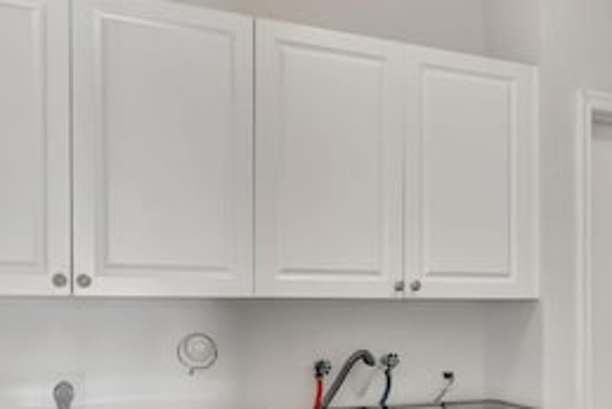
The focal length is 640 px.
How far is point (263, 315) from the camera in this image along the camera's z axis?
2.05 metres

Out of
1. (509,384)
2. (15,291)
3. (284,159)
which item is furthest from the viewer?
(509,384)

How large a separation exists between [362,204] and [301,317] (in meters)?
0.45

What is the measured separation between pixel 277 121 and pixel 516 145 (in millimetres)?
813

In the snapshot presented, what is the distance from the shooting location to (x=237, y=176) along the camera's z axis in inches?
69.8

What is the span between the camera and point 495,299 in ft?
6.83

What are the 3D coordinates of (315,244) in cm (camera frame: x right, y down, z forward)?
(3, 12, 184)

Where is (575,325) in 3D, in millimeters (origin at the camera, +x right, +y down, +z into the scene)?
(909, 410, 2098)

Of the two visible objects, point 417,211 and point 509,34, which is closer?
point 417,211

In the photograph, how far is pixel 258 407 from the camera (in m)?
1.99

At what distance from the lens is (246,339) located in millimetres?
2019

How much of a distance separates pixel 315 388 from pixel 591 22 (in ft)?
5.13

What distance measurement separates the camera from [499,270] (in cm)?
204

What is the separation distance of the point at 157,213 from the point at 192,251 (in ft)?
0.43

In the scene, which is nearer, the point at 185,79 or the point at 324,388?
the point at 185,79

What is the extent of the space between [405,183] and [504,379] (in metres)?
0.84

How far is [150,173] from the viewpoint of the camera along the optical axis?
1700mm

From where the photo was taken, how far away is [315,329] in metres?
2.11

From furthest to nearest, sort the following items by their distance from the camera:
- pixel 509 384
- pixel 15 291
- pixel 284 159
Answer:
pixel 509 384 > pixel 284 159 > pixel 15 291

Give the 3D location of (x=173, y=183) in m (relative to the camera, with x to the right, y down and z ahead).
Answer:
(-0.34, -0.04, 1.71)

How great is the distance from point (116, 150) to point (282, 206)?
1.48 feet

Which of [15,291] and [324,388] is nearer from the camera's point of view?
[15,291]

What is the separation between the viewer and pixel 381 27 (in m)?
2.41
